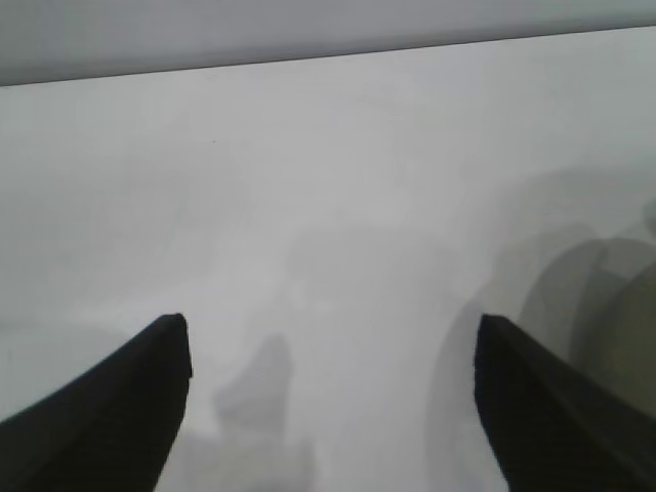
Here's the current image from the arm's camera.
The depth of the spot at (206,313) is 0.242 m.
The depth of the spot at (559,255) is 0.326 m.
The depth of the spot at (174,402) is 0.112 m.
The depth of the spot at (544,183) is 0.344 m.
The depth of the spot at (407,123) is 0.322 m.
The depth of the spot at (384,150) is 0.309 m.
